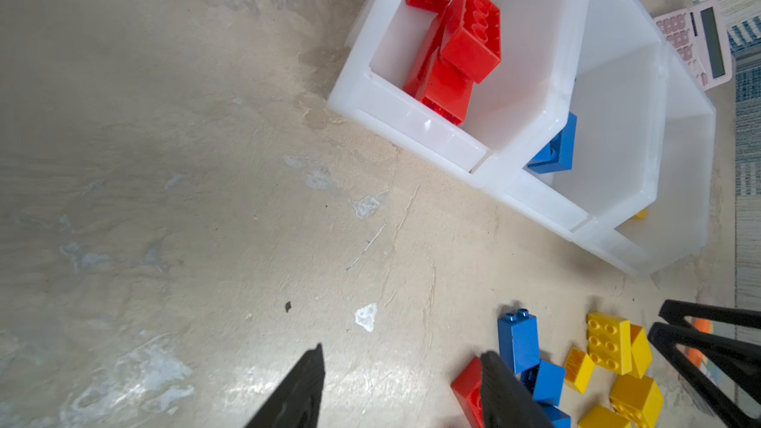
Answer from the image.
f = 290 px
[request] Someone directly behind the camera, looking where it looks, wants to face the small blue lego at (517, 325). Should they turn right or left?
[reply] right
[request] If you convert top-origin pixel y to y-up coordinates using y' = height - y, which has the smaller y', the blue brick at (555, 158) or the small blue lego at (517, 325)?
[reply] the small blue lego
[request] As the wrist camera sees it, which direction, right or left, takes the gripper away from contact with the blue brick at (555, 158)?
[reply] left
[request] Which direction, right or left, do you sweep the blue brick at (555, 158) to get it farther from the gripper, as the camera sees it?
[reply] right
